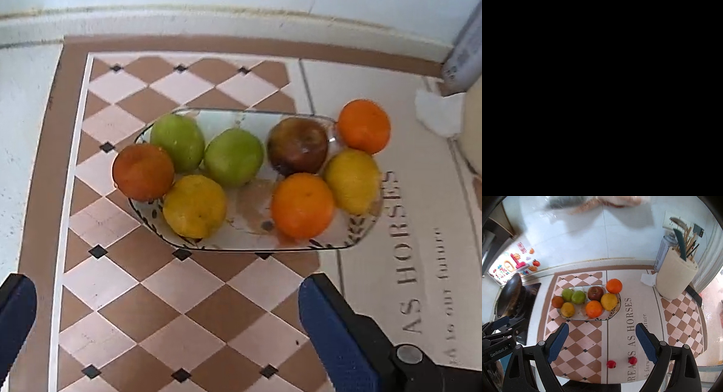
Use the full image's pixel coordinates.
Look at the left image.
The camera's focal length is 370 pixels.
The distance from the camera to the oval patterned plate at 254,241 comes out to 36.6 centimeters.
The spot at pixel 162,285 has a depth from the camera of 34.6 centimeters.
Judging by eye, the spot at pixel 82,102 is 40.9 centimeters from the camera.
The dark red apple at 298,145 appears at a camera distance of 36.5 centimeters.
